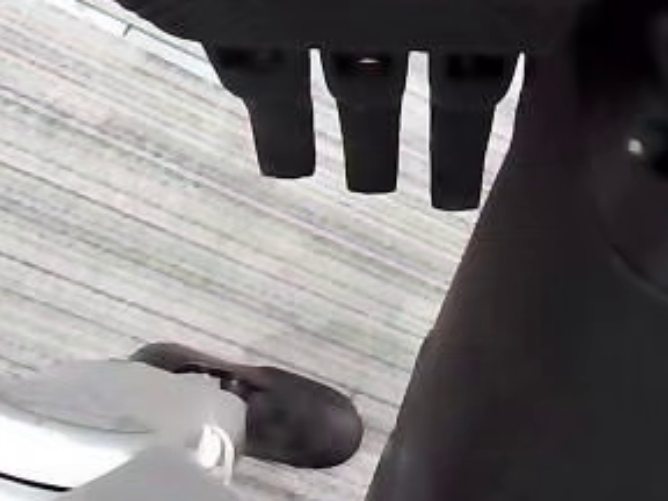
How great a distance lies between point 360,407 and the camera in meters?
0.620

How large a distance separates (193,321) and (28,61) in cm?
25.7

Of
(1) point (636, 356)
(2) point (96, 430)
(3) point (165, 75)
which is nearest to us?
(1) point (636, 356)

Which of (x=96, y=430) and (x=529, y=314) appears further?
(x=96, y=430)

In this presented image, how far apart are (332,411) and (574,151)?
55.5 centimetres

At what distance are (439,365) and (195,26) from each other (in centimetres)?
4.2

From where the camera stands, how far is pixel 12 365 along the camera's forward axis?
1.969ft

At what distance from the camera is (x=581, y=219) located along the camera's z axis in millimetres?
62

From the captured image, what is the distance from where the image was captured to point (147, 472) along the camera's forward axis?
8.70 inches

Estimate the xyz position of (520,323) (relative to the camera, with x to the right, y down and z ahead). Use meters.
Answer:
(0.020, 0.008, 0.070)

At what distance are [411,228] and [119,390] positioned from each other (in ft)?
1.203

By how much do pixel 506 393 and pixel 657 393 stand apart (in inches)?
0.61

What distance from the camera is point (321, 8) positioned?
2.57 inches

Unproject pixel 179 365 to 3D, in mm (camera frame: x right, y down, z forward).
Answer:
(-121, 93, 581)

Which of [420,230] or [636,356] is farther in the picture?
[420,230]

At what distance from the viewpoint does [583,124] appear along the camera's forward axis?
6.0 cm

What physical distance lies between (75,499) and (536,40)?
7.01 inches

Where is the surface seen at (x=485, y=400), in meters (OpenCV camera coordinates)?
(0.015, 0.015, 0.068)

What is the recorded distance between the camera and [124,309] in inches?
24.10

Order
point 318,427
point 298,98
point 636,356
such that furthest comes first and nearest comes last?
point 318,427 > point 298,98 > point 636,356

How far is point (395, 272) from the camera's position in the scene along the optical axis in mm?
635

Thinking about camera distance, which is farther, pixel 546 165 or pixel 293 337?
pixel 293 337

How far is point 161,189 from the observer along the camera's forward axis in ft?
2.053
